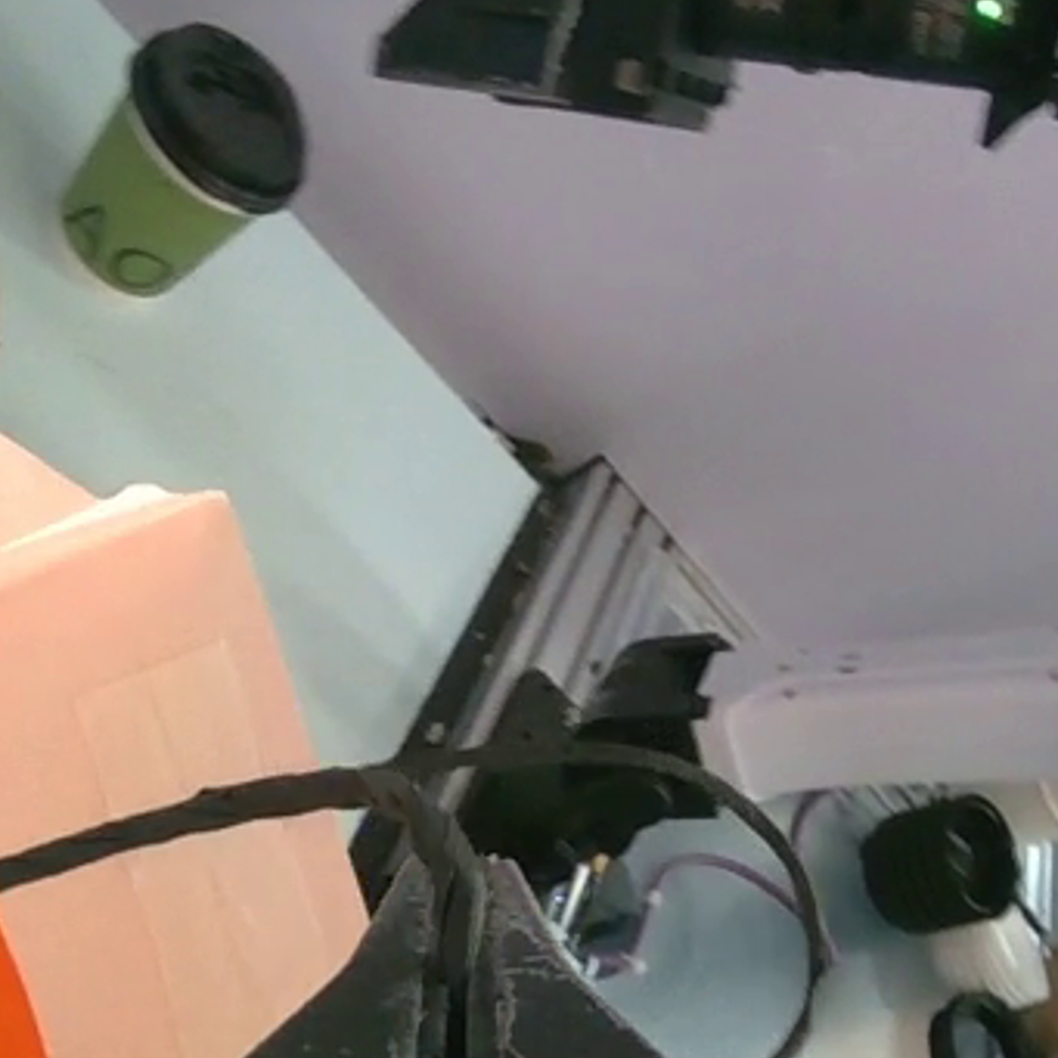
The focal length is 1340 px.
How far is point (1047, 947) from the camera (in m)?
1.052
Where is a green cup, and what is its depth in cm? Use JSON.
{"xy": [190, 169], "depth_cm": 57.4}
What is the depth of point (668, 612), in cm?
90.7
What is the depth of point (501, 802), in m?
0.678
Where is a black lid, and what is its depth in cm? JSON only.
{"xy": [209, 88], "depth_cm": 58.4}
